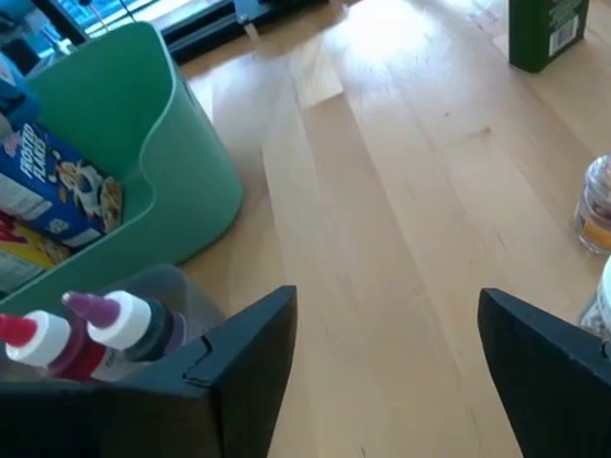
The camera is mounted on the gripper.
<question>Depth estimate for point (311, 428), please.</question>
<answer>about 24.7 cm</answer>
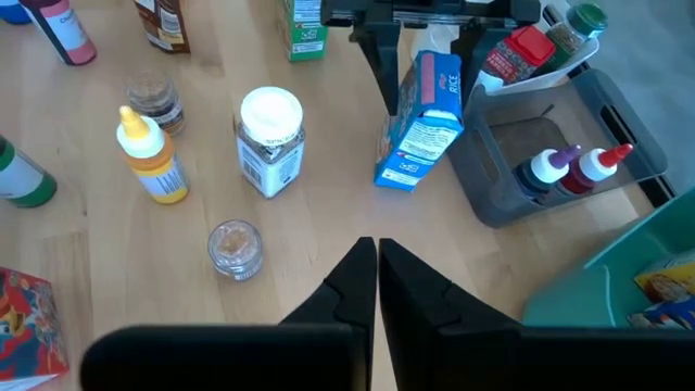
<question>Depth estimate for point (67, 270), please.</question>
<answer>about 28.2 cm</answer>
